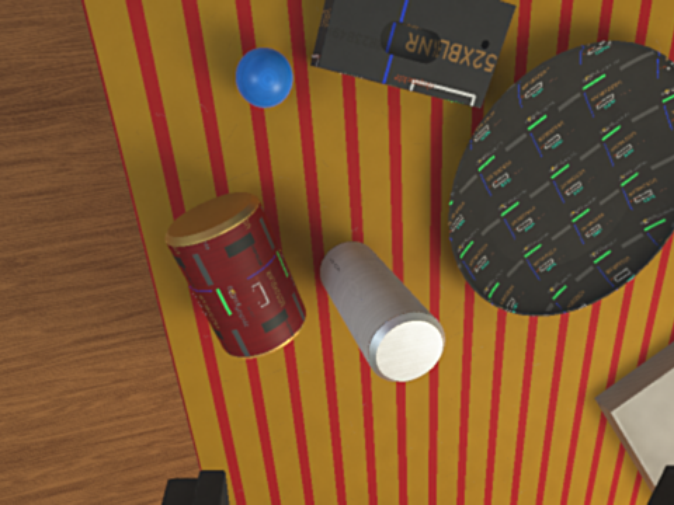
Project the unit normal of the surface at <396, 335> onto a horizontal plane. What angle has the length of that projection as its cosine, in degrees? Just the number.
89
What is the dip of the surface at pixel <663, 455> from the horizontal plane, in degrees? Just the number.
0
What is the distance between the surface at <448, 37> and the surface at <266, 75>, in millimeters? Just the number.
138
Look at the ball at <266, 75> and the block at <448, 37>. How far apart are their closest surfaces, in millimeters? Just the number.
19
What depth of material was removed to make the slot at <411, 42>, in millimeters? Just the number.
11
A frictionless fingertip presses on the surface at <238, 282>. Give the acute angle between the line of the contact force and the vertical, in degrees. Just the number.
1
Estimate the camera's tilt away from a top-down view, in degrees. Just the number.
28
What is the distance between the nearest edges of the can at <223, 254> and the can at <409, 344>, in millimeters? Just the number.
23
